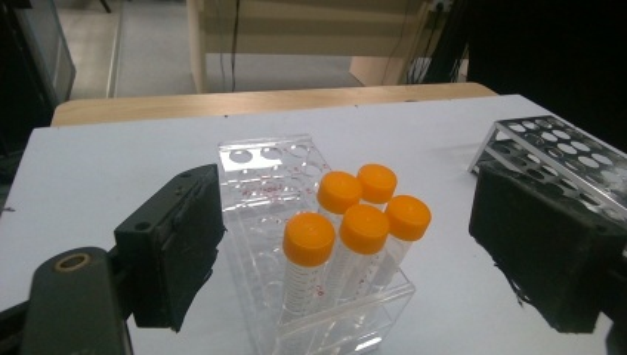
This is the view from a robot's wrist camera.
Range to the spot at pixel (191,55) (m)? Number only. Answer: 2.01
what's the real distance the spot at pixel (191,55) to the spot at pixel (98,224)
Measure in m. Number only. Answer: 2.02
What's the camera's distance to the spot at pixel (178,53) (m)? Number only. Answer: 2.30
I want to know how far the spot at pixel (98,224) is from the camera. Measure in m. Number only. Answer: 0.26
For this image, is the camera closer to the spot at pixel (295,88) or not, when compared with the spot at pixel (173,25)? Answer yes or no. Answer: Yes.
